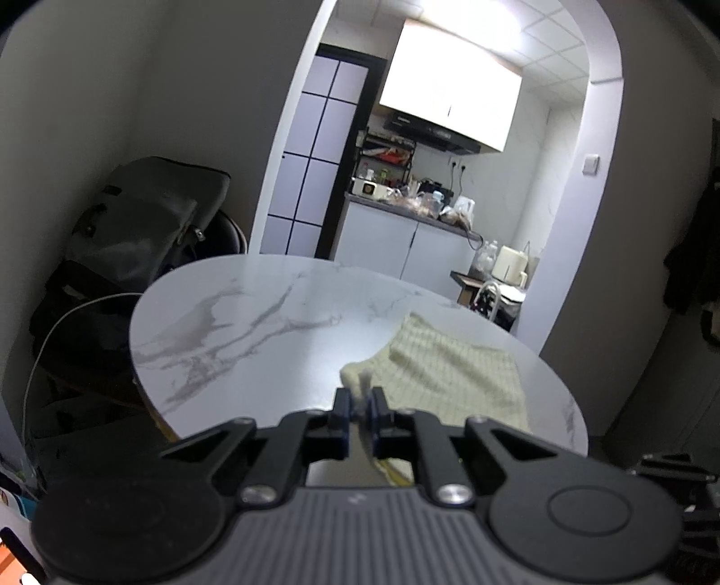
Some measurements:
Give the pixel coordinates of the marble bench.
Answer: (252, 324)
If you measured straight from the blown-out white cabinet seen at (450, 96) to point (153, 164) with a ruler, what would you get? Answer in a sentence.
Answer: The actual distance between the blown-out white cabinet seen at (450, 96) and point (153, 164) is close to 81.8 inches.
